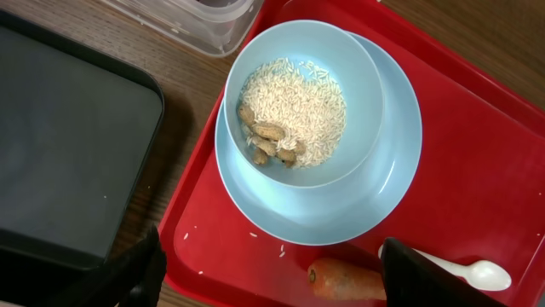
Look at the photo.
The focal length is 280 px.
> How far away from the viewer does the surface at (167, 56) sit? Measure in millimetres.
About 230 mm.
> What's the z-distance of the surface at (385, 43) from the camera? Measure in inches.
About 10.2 in.
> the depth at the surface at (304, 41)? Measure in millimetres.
About 220 mm.
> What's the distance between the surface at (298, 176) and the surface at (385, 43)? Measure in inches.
About 6.0 in.
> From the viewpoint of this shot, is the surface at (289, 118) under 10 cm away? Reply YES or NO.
NO.
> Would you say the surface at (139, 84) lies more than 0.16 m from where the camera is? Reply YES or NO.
YES.
